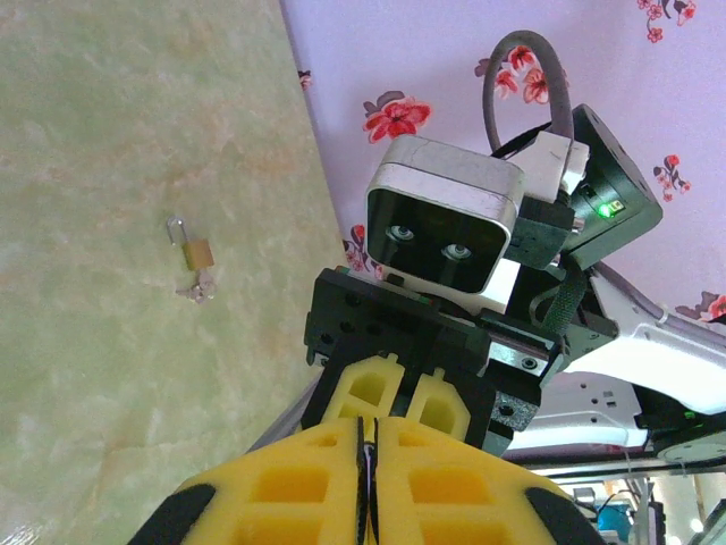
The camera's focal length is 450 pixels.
the small brass padlock located at (200, 251) distance from the pale green marbled tabletop located at (102, 409): 6.1 in
the small brass padlock located at (200, 251) range from camera: 15.3 in
the pale green marbled tabletop located at (102, 409) range from camera: 10.8 in
est. distance the spot at (640, 69) to the spot at (420, 435): 31.4 in
straight-line distance the spot at (542, 210) to the spot at (69, 304): 10.6 in
deeper of the spot at (695, 161) and the spot at (542, 210): the spot at (695, 161)
